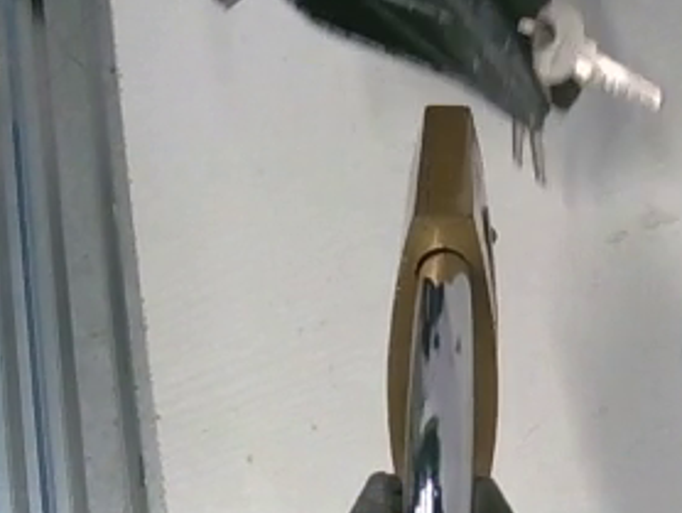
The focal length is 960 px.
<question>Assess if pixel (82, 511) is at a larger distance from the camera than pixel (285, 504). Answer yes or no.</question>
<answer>Yes.</answer>
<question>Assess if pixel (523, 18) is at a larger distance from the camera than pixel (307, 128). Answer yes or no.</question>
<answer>No.</answer>
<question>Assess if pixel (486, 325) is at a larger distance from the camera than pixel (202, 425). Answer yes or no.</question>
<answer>No.</answer>
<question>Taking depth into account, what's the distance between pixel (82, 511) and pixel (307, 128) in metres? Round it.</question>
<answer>0.18 m.</answer>
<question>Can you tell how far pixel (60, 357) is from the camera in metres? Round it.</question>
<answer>0.41 m.</answer>
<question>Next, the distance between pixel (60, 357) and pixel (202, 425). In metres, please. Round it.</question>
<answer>0.08 m.</answer>
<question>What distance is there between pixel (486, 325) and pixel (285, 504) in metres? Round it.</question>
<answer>0.21 m.</answer>
